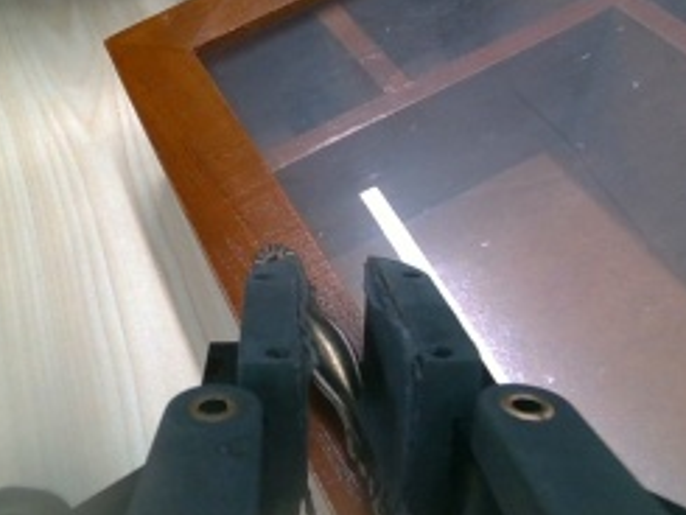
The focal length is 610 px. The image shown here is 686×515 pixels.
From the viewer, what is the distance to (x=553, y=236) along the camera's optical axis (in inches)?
6.02

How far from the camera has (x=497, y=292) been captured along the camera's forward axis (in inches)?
5.61

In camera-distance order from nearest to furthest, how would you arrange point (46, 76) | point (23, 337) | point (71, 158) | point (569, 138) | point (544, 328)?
point (544, 328) < point (569, 138) < point (23, 337) < point (71, 158) < point (46, 76)

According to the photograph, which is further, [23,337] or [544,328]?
[23,337]

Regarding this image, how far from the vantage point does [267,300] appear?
0.091 meters

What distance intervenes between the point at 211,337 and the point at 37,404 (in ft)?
0.196

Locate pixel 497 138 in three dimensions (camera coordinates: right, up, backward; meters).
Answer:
(0.041, 0.032, -0.172)

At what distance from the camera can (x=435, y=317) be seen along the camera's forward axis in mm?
87

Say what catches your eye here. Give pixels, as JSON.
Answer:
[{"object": "small metal handle", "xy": [331, 359]}]

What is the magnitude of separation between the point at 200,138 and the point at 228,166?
1.3cm

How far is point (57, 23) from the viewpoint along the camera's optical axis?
0.292 m

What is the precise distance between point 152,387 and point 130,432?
0.015 meters

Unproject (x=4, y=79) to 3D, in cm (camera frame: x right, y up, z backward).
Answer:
(-16.0, 8.4, -27.4)

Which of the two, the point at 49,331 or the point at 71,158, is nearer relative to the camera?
the point at 49,331

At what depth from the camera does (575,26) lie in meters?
0.190

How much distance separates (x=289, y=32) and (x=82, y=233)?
10.5cm

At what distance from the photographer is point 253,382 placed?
0.076 metres

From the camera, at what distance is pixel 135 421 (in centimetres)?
17.8
